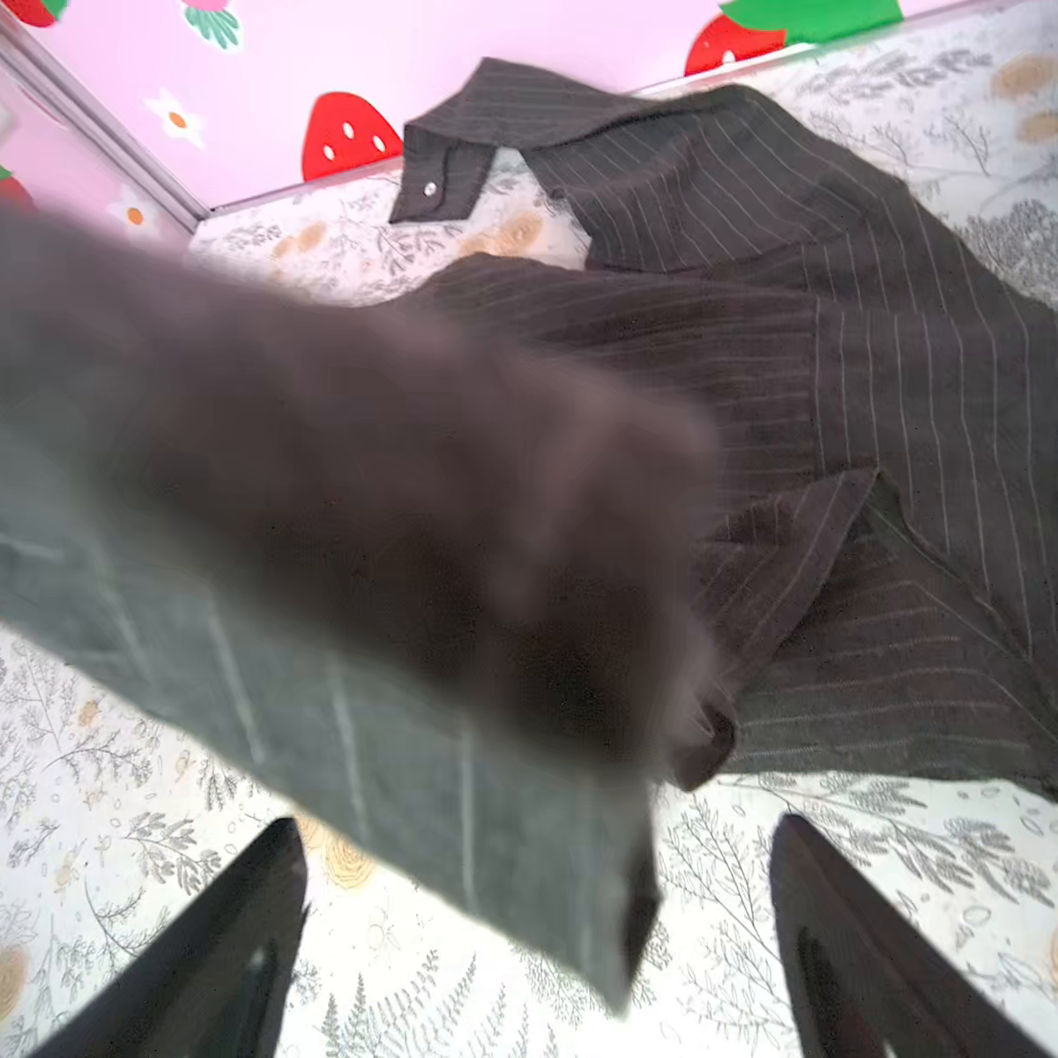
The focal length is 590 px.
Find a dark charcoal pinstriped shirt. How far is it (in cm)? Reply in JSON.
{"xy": [966, 563], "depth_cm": 24.1}
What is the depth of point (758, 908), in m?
0.240
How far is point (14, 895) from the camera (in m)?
0.423
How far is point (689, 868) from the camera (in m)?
0.256
